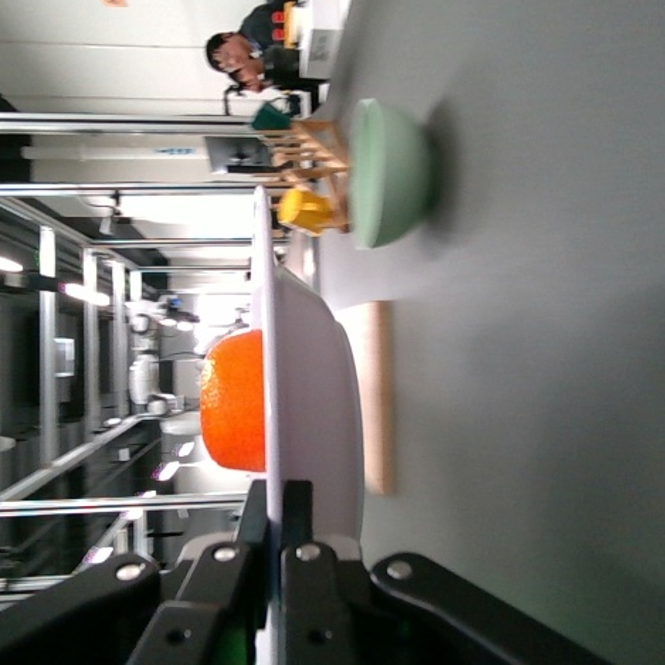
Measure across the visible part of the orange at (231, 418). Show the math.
Actual size ≈ 5.6 cm
Edges: (230, 337), (233, 468)
Apparent size = √((233 − 230)² + (468 − 337)²) = 131 px
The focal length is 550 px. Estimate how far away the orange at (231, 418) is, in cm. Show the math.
Distance from the camera = focal length × actual size / apparent size = 550 × 5.6 / 131 = 23.5 cm
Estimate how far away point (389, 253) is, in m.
0.649
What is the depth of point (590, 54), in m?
0.248
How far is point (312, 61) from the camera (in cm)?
116.9
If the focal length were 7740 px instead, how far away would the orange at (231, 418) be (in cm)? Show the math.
Distance from the camera = focal length × actual size / apparent size = 7740 × 5.6 / 131 = 330.9 cm
